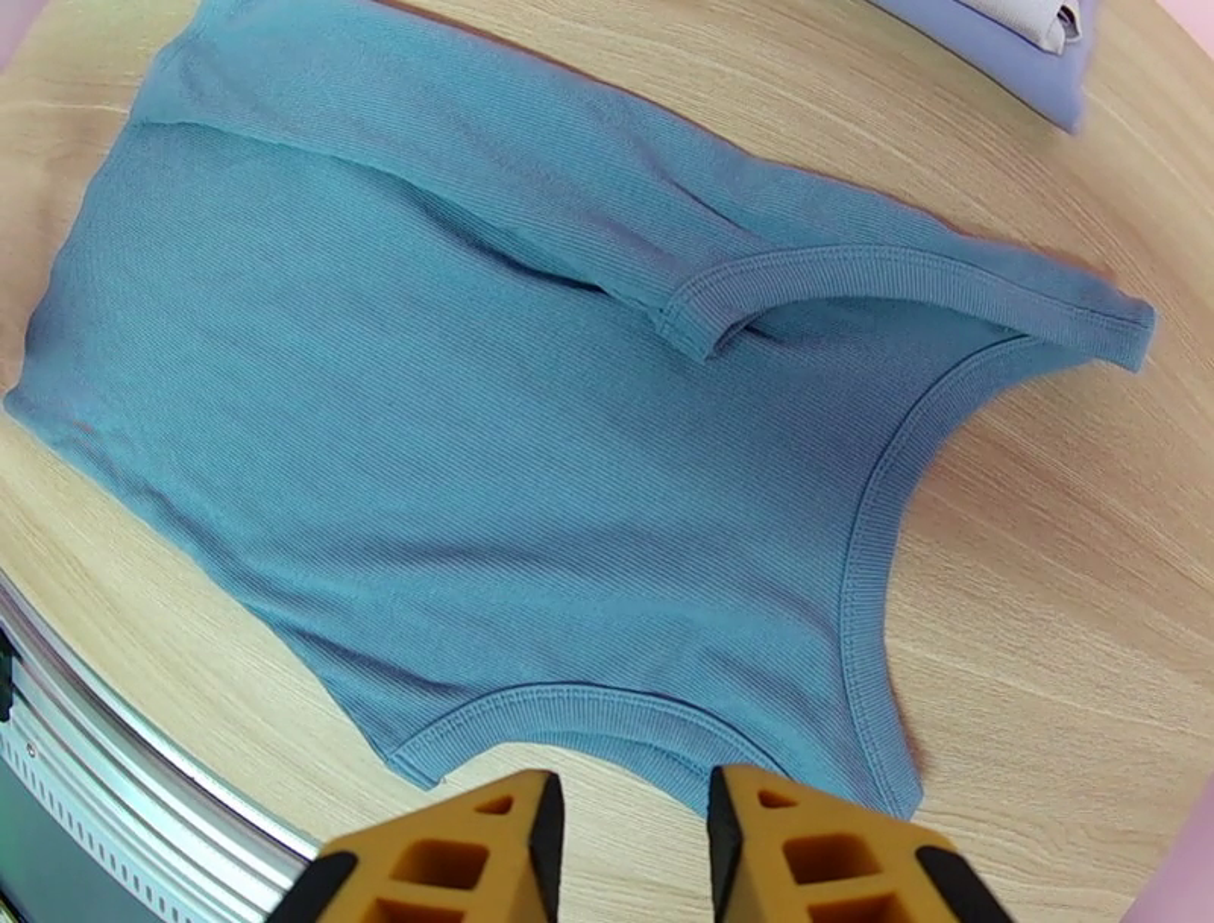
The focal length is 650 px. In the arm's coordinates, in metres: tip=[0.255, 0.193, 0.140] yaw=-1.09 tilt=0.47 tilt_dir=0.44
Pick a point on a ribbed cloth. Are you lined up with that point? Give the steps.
Ribbed cloth: pixel (550, 401)
Where the gripper would land: (627, 614)
Gap right in the picture ≈ -0.026 m
Gap up in the picture ≈ 0.075 m
Picture right, in the arm's axes = (cos(yaw), sin(yaw)) = (cos(-1.09), sin(-1.09)) = (0.462, -0.887)
Picture up, in the arm's axes = (-sin(yaw), cos(yaw)) = (0.887, 0.462)
Move = gap right · picture right + gap up · picture up = -0.026 · (0.462, -0.887) + 0.075 · (0.887, 0.462) = (0.055, 0.058) m
Goal = tip + move = (0.255, 0.193) + (0.055, 0.058) = (0.310, 0.251) m
Length of the move = √(0.055² + 0.058²) = 0.080 m
Lined up (within 0.02 m)? 0.080 ≥ 0.02, so no
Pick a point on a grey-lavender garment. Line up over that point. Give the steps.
Grey-lavender garment: pixel (1047, 81)
Where the gripper would land: (627, 614)
Gap right in the picture ≈ 0.189 m
Gap up in the picture ≈ 0.225 m
Picture right, in the arm's axes = (cos(yaw), sin(yaw)) = (cos(-1.09), sin(-1.09)) = (0.462, -0.887)
Picture up, in the arm's axes = (-sin(yaw), cos(yaw)) = (0.887, 0.462)
Move = gap right · picture right + gap up · picture up = 0.189 · (0.462, -0.887) + 0.225 · (0.887, 0.462) = (0.287, -0.064) m
Goal = tip + move = (0.255, 0.193) + (0.287, -0.064) = (0.542, 0.129) m
Length of the move = √(0.287² + (-0.064)²) = 0.294 m
Already lined up (within 0.02 m)? 0.294 ≥ 0.02, so no
